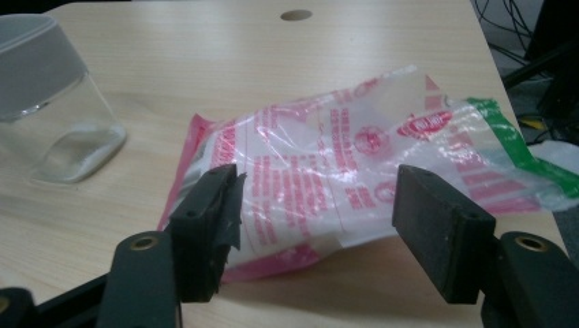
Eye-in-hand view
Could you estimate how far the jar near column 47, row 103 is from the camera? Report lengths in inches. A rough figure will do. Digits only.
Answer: 8
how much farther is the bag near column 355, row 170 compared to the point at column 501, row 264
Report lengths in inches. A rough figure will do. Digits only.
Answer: 4
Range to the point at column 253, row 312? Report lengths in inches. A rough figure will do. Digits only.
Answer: 6
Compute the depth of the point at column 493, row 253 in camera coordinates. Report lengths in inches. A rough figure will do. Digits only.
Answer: 3
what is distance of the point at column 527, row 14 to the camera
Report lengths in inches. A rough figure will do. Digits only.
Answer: 58
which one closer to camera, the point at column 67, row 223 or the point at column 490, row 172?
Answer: point at column 490, row 172
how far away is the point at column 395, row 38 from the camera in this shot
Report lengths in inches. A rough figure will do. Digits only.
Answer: 15
